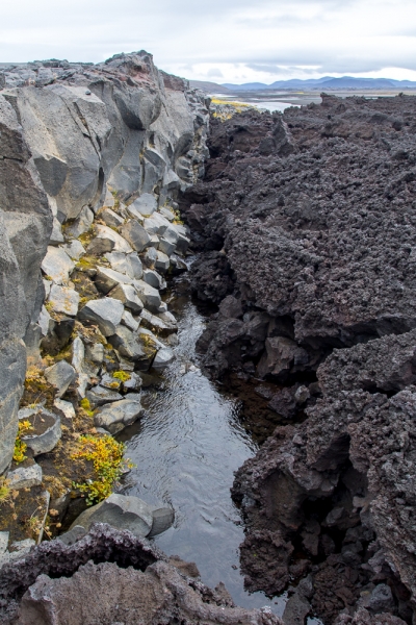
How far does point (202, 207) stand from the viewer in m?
29.9

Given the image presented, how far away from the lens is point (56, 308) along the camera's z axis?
580 inches

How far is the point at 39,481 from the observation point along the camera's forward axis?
1070 centimetres

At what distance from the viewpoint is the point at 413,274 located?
13.7 m

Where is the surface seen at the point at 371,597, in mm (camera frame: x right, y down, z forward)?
(2638, 4581, 8227)

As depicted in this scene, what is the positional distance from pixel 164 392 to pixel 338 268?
658 centimetres

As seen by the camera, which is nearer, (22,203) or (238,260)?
(22,203)

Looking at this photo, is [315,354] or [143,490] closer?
[143,490]

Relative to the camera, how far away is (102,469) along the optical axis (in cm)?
1205

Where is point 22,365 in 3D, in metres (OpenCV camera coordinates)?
(-3.82, 1.08, 10.51)

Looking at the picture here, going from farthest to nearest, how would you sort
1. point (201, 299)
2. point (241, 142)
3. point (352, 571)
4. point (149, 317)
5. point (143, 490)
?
point (241, 142) → point (201, 299) → point (149, 317) → point (143, 490) → point (352, 571)

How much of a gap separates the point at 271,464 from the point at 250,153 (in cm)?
2642

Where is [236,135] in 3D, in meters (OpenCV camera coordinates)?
(2.16, -13.33, 38.62)

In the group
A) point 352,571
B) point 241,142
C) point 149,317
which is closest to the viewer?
point 352,571

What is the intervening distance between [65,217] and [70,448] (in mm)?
9134

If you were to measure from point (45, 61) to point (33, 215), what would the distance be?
25.8 meters

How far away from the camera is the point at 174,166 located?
33938mm

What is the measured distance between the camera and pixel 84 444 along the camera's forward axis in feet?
40.7

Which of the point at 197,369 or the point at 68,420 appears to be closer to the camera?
the point at 68,420

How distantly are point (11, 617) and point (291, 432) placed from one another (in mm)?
7492

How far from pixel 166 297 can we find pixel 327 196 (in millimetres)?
7988

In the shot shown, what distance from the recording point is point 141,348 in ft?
55.0

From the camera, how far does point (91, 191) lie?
19.5 metres
